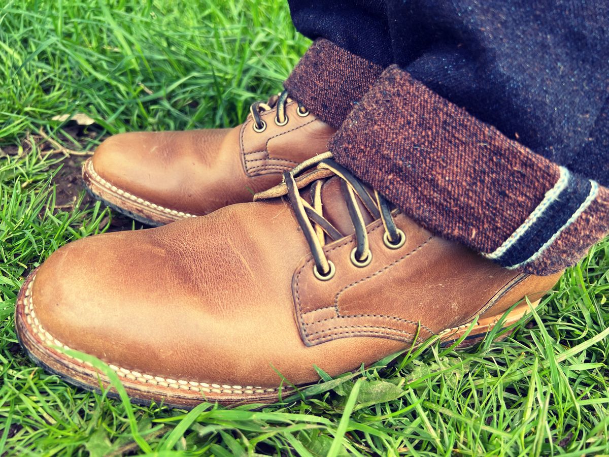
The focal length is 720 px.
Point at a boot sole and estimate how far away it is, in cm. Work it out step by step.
Location: (183, 387)
Endpoints: (40, 365), (538, 302)
Size in pixels = sqrt((538 - 40)**2 + (365 - 302)**2) = 502 px
True size ~ 26.0 cm
Distance from the camera = focal length * true size / size in pixels = 720 * 26.0 / 502 = 37.3 cm
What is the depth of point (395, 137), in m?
0.358
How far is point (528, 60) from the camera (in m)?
0.332
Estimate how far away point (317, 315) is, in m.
0.376
